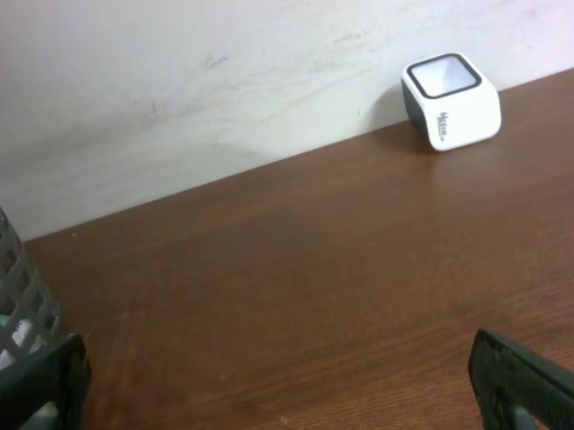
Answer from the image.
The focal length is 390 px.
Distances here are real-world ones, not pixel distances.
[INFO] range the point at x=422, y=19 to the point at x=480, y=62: 0.114 m
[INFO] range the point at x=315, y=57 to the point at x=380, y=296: 0.378 m
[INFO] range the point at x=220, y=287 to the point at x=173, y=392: 0.117 m
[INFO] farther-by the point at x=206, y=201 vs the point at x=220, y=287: 0.179 m
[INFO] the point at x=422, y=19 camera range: 0.544 m
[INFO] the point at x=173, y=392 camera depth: 0.303 m
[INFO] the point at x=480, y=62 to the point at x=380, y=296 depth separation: 0.255 m
